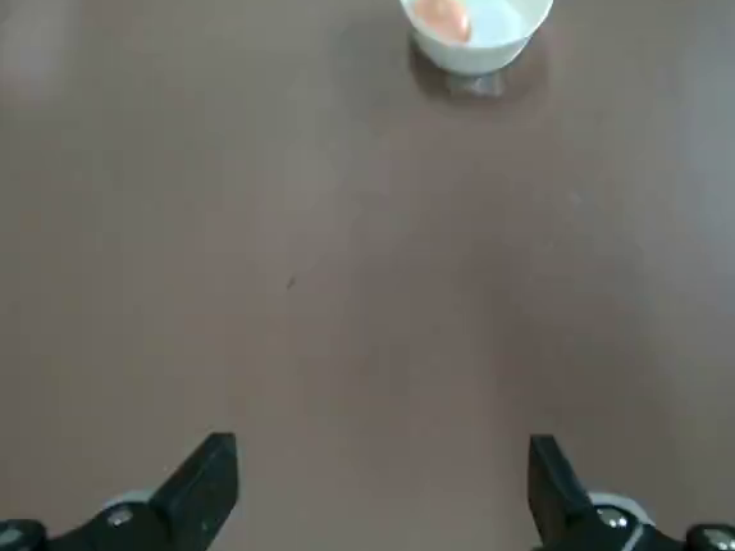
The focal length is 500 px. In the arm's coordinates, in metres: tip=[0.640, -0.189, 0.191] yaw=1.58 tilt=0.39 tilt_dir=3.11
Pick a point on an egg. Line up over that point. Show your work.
Egg: at (444, 14)
Where the gripper would land: (399, 427)
Gap right in the image ≈ 0.033 m
Gap up in the image ≈ 0.309 m
Image right, in the arm's axes = (cos(yaw), sin(yaw)) = (cos(1.58), sin(1.58)) = (-0.009, 1.000)
Image up, in the arm's axes = (-sin(yaw), cos(yaw)) = (-1.000, -0.009)
Move = gap right · image right + gap up · image up = 0.033 · (-0.009, 1.000) + 0.309 · (-1.000, -0.009) = (-0.309, 0.030) m
Target = tip + move = (0.640, -0.189) + (-0.309, 0.030) = (0.331, -0.159) m
Length of the move = √((-0.309)² + 0.030²) = 0.310 m
Lined up before moving (within 0.02 m)? 0.310 ≥ 0.02, so no
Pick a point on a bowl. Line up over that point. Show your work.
Bowl: at (476, 17)
Where the gripper would land: (399, 427)
Gap right in the image ≈ 0.061 m
Gap up in the image ≈ 0.323 m
Image right, in the arm's axes = (cos(yaw), sin(yaw)) = (cos(1.58), sin(1.58)) = (-0.009, 1.000)
Image up, in the arm's axes = (-sin(yaw), cos(yaw)) = (-1.000, -0.009)
Move = gap right · image right + gap up · image up = 0.061 · (-0.009, 1.000) + 0.323 · (-1.000, -0.009) = (-0.324, 0.058) m
Target = tip + move = (0.640, -0.189) + (-0.324, 0.058) = (0.316, -0.131) m
Length of the move = √((-0.324)² + 0.058²) = 0.329 m
Lined up before moving (within 0.02 m)? 0.329 ≥ 0.02, so no
